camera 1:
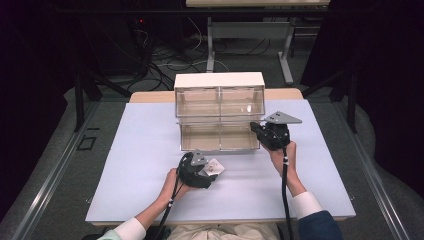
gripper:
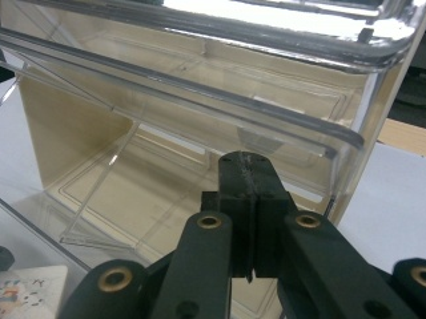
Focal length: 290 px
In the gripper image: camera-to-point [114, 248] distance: 252 mm
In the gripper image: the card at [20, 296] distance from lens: 198 mm
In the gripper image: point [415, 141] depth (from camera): 378 mm
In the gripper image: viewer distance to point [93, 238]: 262 mm
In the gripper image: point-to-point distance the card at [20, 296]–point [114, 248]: 73 mm
